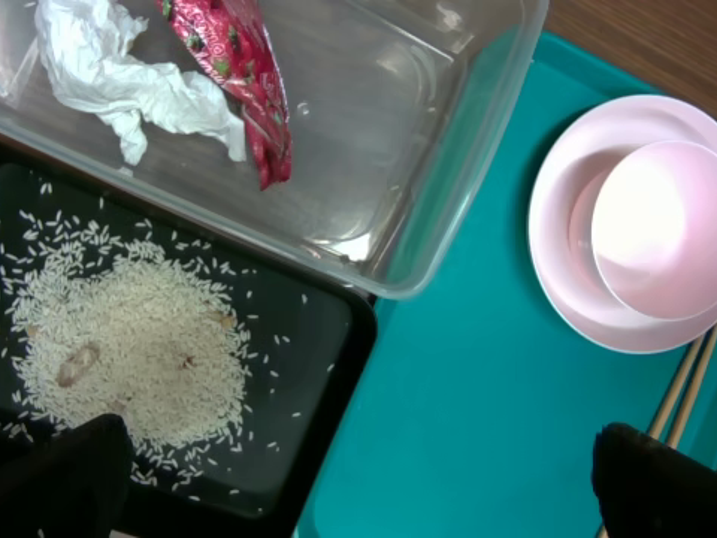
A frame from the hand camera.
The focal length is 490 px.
If the end effector wanted to touch the plate at pixel (640, 120), how should it shift along each of its own axes? Use mm. Number only. Use signs: + is right and down and forward.
(201, -16, 293)

By how much, and which way, is the pink bowl at pixel (672, 211) off to the side of the gripper? Use mm. Number only. Count right as positive.
232

Would a 110 mm advance of the TCP along its approach vector fall short of the pink bowl at pixel (672, 211)? True or false?
True

